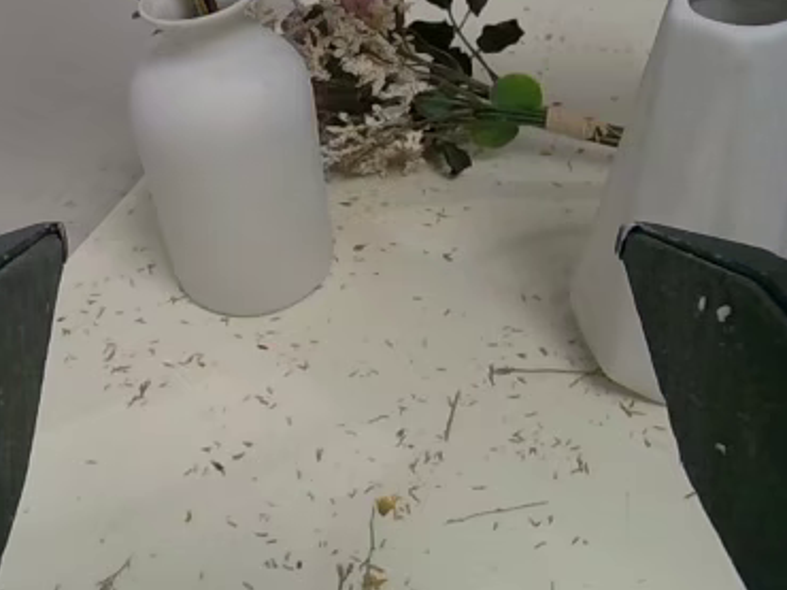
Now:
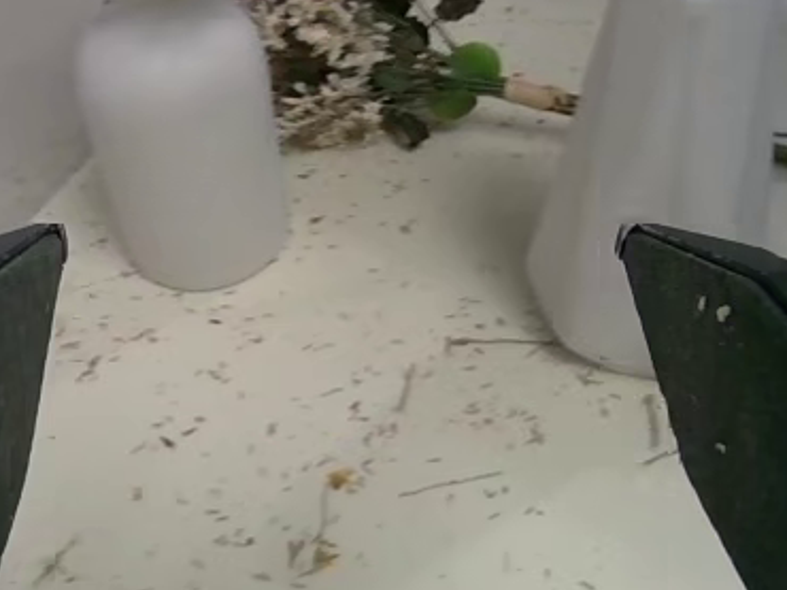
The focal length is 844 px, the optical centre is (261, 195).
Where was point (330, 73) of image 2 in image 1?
[374, 103]
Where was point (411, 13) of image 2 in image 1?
[454, 45]
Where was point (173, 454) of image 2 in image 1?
[223, 478]
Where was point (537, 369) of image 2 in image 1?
[579, 399]
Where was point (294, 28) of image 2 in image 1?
[339, 59]
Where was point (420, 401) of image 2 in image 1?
[464, 429]
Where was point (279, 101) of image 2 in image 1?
[324, 129]
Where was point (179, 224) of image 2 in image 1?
[228, 252]
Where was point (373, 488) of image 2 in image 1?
[419, 515]
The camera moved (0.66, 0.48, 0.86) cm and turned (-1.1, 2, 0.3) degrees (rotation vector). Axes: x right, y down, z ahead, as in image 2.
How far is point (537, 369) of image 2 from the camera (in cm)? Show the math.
Match in image 1: (579, 399)
Lens distortion: small
Without the rotation = (579, 399) rotated by (1.1, -2, -0.3) degrees = (545, 378)
Disparity in y = 378 − 369 = 9 px, too small to triangulate
Depth ≈ 29.7 cm
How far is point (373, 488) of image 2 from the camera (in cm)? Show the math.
Match in image 1: (419, 515)
Lens distortion: small
Without the rotation = (419, 515) rotated by (1.1, -2, -0.3) degrees = (389, 494)
Disparity in x = 389 − 373 = 16 px
Pixels from centre = 389 − 261 = 128 px
Depth = (focal length × move right − pixels from centre × move ahead) ÷ disparity = (844 × 0.66 − 128 × 0.86) ÷ 16 = (557.04 − 110.08) ÷ 16 = 446.96 ÷ 16 = 27.9 cm
